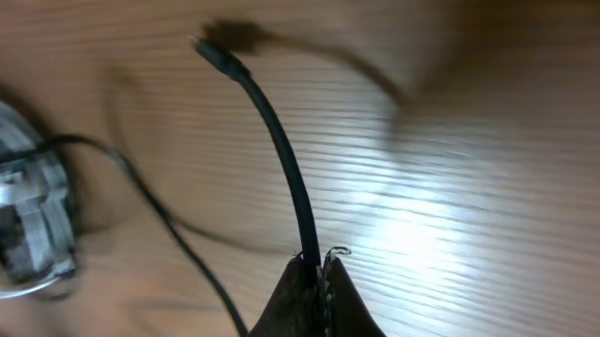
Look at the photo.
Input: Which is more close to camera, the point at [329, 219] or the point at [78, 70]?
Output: The point at [329, 219]
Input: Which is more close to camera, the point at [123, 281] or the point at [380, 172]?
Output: The point at [380, 172]
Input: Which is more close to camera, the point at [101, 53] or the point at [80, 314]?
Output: The point at [101, 53]
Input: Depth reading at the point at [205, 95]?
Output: Roughly 14.9 centimeters
